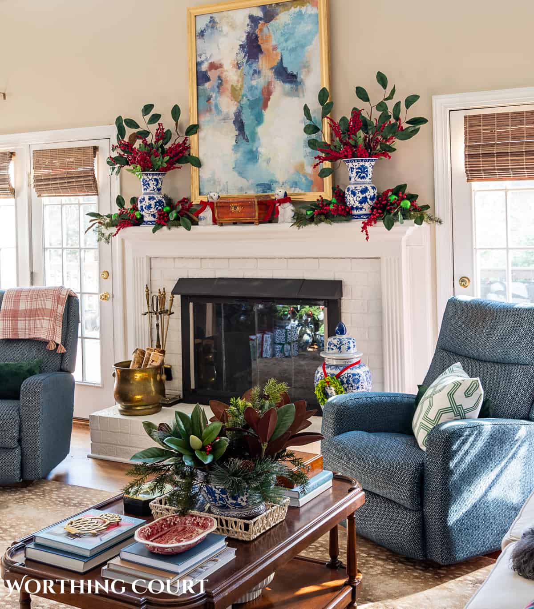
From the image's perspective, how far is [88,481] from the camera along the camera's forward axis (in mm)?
4066

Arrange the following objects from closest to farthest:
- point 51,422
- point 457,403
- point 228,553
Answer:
point 228,553
point 457,403
point 51,422

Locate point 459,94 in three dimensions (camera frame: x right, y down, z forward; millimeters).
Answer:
(1072, -1169, 4016)

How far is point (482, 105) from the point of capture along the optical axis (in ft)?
13.1

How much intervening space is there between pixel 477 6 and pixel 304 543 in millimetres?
3133

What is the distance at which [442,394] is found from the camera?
9.79 ft

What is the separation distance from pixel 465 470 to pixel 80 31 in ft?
13.3

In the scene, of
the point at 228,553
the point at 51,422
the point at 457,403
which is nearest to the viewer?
the point at 228,553

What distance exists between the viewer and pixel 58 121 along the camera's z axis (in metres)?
5.27

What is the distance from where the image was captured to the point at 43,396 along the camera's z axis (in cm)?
392

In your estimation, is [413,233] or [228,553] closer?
[228,553]

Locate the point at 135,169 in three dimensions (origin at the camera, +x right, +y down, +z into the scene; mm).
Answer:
(-849, -878, 4680)

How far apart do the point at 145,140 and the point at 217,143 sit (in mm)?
461

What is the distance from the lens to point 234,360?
470 centimetres

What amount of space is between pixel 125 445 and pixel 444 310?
208 centimetres

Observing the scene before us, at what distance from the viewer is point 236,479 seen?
204 cm

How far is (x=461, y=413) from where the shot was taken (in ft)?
9.60

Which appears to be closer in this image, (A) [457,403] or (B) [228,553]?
(B) [228,553]

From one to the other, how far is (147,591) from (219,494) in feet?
1.29

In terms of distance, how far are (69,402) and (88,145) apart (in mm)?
1963

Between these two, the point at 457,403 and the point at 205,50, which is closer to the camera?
the point at 457,403

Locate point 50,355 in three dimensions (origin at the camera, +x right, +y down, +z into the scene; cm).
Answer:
(-128, 30, 428)

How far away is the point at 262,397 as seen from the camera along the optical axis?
2402mm
